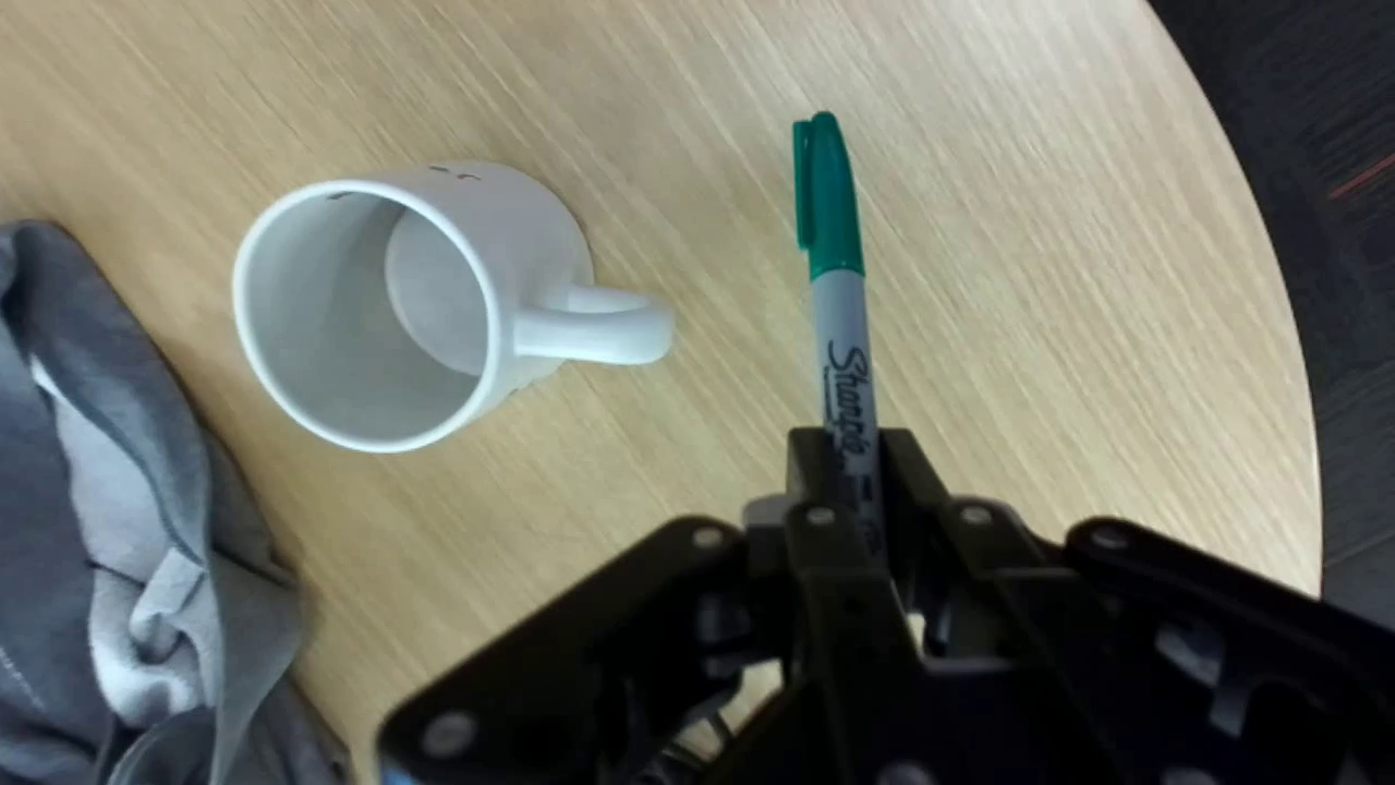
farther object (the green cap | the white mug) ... the white mug
